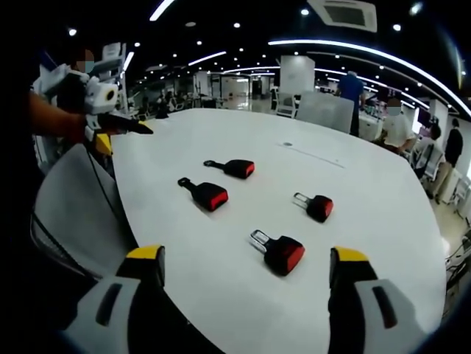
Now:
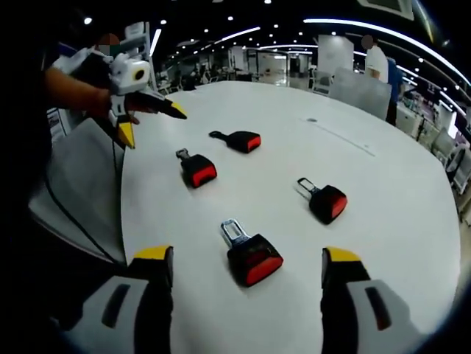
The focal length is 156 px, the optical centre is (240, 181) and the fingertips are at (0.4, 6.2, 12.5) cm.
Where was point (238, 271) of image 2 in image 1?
[277, 262]
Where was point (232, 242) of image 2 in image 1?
[264, 245]
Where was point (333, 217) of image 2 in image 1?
[326, 217]
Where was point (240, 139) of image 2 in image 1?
[236, 166]
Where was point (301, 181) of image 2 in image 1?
[296, 195]
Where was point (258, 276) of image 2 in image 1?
[292, 265]
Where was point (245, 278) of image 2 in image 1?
[285, 266]
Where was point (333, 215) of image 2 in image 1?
[326, 215]
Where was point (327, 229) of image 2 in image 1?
[323, 225]
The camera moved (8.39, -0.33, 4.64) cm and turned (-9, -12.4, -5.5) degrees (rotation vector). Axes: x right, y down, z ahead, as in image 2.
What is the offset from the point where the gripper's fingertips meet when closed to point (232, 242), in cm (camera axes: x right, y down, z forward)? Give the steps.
In image 1: (264, 245)
Lens distortion: small
With the camera's turn undone = (264, 245) rotated by (9, 12.4, 5.5) degrees = (293, 224)
Disparity in x = 293 - 232 = 61 px
Pixels from centre = 293 - 240 = 53 px
Depth = (focal length × move right - pixels from centre × move ahead) / disparity = (156 × 8.39 - 53 × 4.64) / 61 = (1308.84 - 245.92) / 61 = 1062.92 / 61 = 17.4 cm
Right of the camera ≈ -1.0 cm
Down from the camera ≈ 7.2 cm
From the fingertips = (right, down, depth) - fingertips = (-1.0, 7.2, 17.4) - (0.4, 6.2, 12.5) = (-1.4, 1.0, 4.9) cm
Between the fingers? no
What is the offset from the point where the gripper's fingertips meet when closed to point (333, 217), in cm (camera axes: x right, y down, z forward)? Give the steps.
In image 1: (326, 217)
Lens distortion: large, but it mostly cancels out here
With the camera's turn undone = (326, 217) rotated by (9, 12.4, 5.5) degrees = (370, 206)
Disparity in x = 370 - 333 = 37 px
Pixels from centre = 370 - 240 = 130 px
Depth = (focal length × move right - pixels from centre × move ahead) / disparity = (156 × 8.39 - 130 × 4.64) / 37 = (1308.84 - 603.2) / 37 = 705.64 / 37 = 19.1 cm
Right of the camera ≈ 13.2 cm
Down from the camera ≈ 5.3 cm
From the fingertips = (right, down, depth) - fingertips = (13.2, 5.3, 19.1) - (0.4, 6.2, 12.5) = (12.8, -0.9, 6.6) cm
Between the fingers? no
